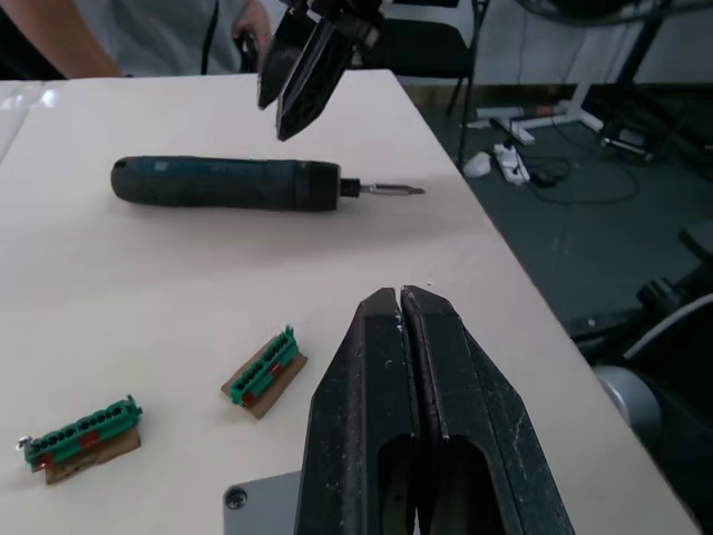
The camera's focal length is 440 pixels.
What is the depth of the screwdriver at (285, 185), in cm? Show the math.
True size ≈ 22.8 cm
Endpoints: (111, 179), (422, 190)
Apparent size = √((422 - 111)² + (190 - 179)²) = 311 px
Distance from the camera = focal length · true size / apparent size = 440 · 22.8 / 311 = 32.3 cm
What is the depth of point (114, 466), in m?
0.199
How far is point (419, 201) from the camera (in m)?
0.340
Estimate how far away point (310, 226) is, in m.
0.314
